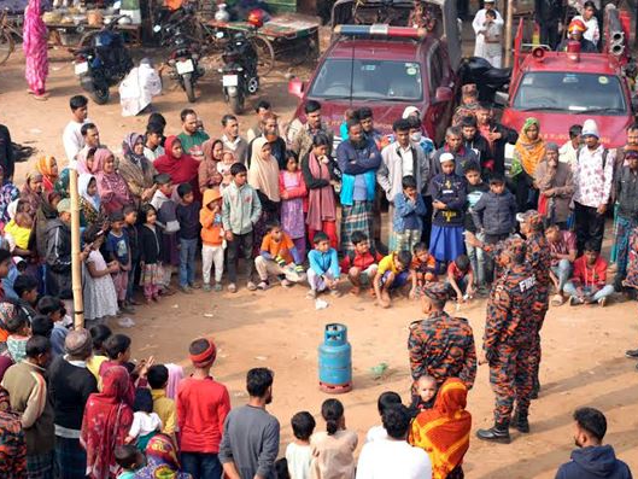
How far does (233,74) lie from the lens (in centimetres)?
1942

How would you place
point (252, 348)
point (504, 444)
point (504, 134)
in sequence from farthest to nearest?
point (504, 134), point (252, 348), point (504, 444)

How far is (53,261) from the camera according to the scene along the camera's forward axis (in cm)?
1234

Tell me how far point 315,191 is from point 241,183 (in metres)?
0.92

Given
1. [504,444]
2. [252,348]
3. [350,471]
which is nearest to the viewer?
[350,471]

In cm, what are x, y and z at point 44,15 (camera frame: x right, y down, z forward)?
(-454, -370, 2154)

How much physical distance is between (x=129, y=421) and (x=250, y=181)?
582 cm

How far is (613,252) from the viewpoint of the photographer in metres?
14.3

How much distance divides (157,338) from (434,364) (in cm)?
420

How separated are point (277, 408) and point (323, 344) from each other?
75 cm

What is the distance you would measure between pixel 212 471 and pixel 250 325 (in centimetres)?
435

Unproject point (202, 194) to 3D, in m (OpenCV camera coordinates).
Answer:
(-1.30, -0.49, 14.47)

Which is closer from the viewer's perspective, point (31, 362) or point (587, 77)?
point (31, 362)

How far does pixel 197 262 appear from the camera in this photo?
49.5 feet

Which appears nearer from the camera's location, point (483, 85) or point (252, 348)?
point (252, 348)

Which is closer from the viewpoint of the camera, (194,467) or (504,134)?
(194,467)

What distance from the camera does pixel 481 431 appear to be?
10841 mm

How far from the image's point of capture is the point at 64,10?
2160cm

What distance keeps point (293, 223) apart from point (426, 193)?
1.51m

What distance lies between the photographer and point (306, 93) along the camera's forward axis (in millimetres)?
16438

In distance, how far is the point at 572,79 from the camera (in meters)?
16.3

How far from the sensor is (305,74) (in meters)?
22.0

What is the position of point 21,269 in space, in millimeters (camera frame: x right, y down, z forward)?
(-2792, 283, 12233)
